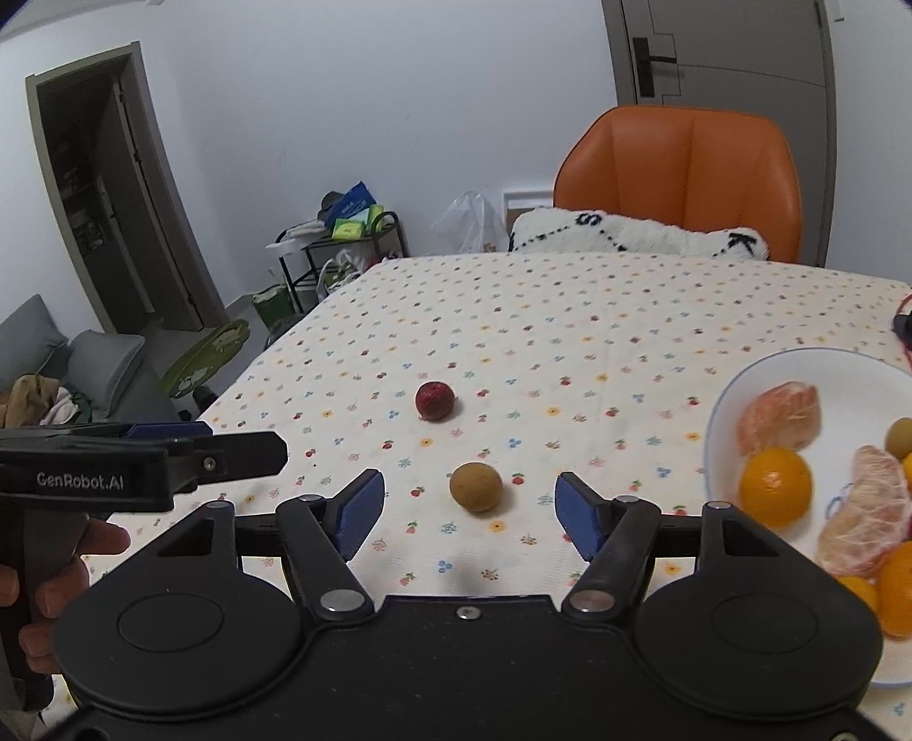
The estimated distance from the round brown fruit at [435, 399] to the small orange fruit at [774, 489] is 20 cm.
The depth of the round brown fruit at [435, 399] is 27 cm.
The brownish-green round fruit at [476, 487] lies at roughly 20 cm from the camera.
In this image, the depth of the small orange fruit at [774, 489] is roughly 14 cm.
